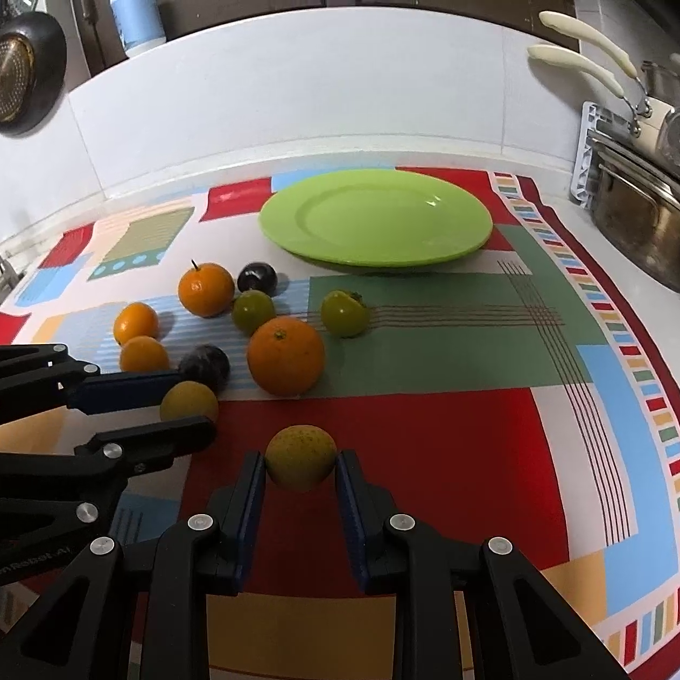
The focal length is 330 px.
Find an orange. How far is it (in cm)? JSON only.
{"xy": [287, 351], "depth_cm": 15.8}
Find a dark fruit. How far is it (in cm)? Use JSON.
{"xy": [207, 363], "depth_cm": 17.1}
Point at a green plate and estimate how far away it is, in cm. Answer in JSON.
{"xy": [347, 217], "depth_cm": 29.3}
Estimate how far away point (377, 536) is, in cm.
7.2
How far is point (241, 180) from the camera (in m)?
0.379
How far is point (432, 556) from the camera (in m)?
0.061
